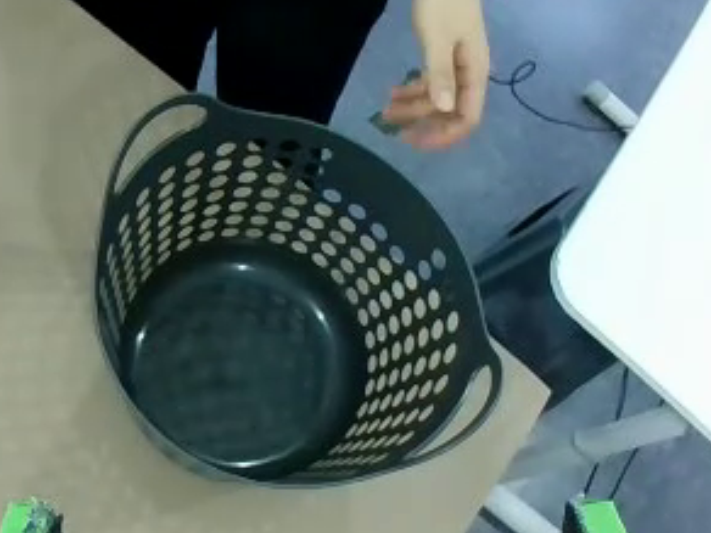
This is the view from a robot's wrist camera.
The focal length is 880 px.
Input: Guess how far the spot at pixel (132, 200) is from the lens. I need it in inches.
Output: about 21.6 inches
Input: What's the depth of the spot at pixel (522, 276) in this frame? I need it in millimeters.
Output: about 1601 millimeters
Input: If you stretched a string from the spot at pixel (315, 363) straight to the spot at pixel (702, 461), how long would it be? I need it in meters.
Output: about 1.417 meters
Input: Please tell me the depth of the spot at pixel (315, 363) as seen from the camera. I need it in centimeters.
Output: about 73.5 centimeters
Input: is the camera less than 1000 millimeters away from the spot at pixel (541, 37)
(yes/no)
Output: no
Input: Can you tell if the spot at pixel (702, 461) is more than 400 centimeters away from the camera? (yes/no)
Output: no
